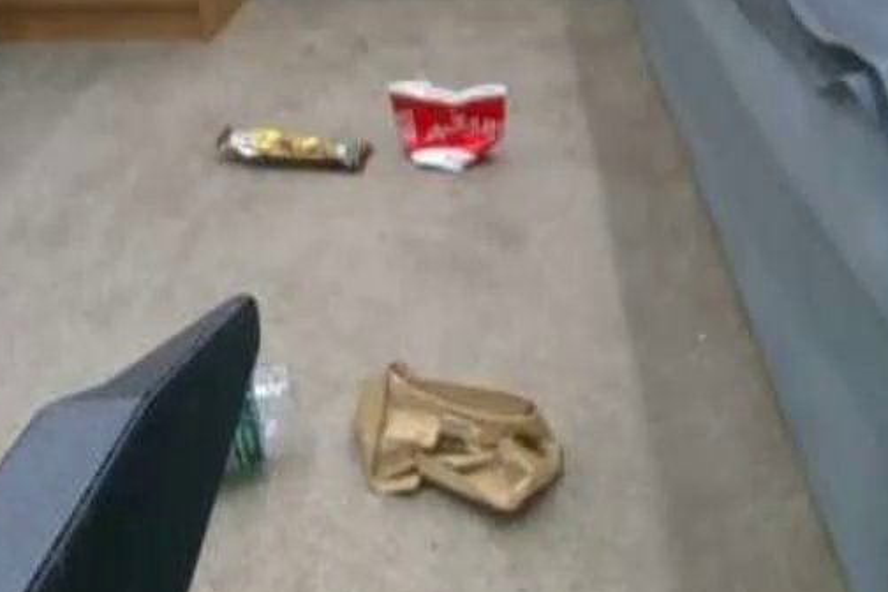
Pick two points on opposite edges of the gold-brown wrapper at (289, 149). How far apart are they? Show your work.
Real size ≈ 20.7 cm
Endpoints: (217, 145), (370, 154)
Apparent size = √((370 - 217)² + (154 - 145)²) = 153 px
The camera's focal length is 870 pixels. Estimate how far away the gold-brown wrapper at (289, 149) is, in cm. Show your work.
Depth = focal length · real size / apparent size = 870 · 20.7 / 153 = 117.7 cm
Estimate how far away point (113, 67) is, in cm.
148.4
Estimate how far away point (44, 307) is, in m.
0.900
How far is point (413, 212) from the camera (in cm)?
107.7
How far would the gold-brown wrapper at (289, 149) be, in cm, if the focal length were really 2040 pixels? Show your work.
Depth = focal length · real size / apparent size = 2040 · 20.7 / 153 = 276.0 cm
